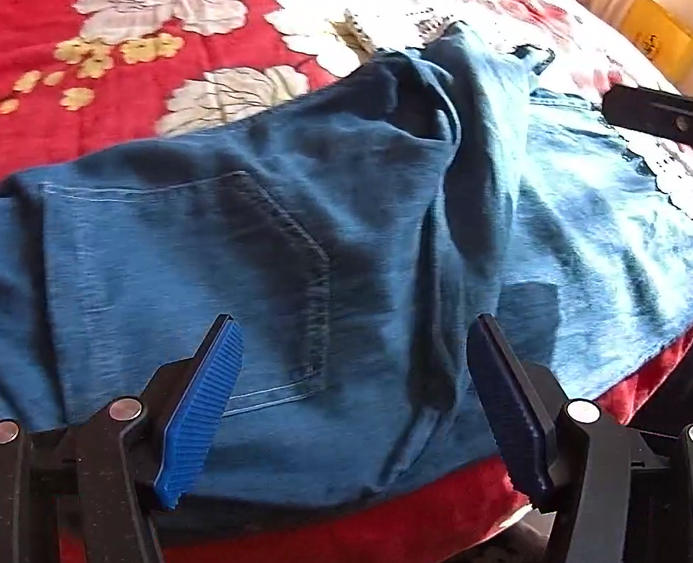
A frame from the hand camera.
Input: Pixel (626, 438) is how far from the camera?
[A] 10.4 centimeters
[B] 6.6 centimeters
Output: B
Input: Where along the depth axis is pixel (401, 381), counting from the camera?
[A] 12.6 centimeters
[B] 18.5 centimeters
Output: B
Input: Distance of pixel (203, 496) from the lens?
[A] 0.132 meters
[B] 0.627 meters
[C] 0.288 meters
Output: A
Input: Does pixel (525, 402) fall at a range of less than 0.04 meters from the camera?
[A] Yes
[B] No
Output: B
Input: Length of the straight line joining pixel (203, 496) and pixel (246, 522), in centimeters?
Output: 1.9 centimeters
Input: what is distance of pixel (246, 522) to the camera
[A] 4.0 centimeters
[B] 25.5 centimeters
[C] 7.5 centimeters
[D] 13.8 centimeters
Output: D
